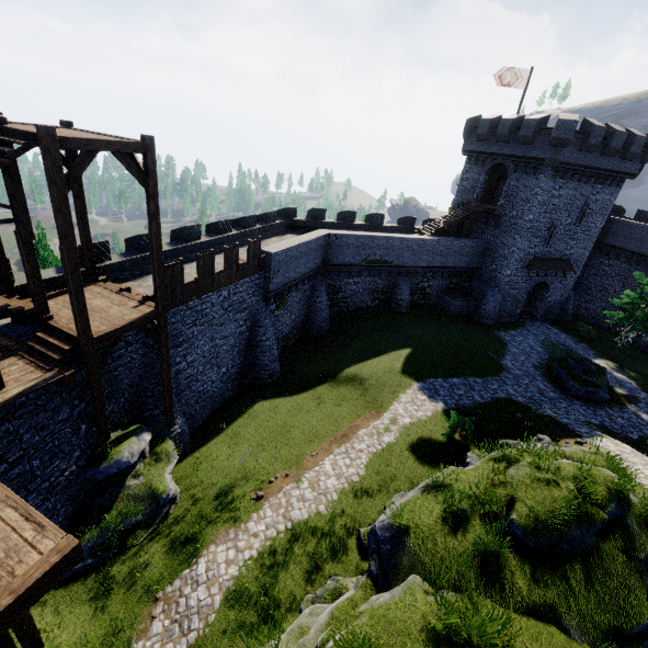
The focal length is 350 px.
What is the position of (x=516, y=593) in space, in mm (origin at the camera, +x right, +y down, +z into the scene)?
(4257, 5955, 7818)

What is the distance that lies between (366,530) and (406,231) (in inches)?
1109

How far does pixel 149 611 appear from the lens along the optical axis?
1072 cm

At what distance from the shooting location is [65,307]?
12.7 m

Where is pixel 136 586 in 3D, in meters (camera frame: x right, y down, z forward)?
(-6.16, 8.61, 11.45)

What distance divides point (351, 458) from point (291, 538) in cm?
467

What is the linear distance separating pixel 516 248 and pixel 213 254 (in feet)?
87.9

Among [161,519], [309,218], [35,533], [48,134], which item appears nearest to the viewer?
[35,533]

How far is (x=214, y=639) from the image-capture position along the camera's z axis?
32.5ft

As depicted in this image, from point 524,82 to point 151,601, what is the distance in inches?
1632

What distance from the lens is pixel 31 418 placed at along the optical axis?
10.3 metres

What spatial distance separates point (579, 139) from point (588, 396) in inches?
765

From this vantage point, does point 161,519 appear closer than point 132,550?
No

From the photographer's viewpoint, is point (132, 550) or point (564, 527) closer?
point (564, 527)

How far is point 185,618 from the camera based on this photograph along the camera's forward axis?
1038 centimetres

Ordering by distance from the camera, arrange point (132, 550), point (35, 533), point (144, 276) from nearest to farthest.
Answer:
point (35, 533) < point (132, 550) < point (144, 276)

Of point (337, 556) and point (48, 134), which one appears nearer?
point (48, 134)

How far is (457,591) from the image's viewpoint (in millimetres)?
7598

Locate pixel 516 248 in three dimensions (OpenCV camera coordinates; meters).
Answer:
(17.03, -6.68, 31.22)

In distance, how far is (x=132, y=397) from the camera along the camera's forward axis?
15120 mm

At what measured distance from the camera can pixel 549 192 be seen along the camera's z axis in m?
29.4

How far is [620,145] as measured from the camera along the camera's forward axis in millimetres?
28165

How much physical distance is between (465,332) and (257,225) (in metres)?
19.6
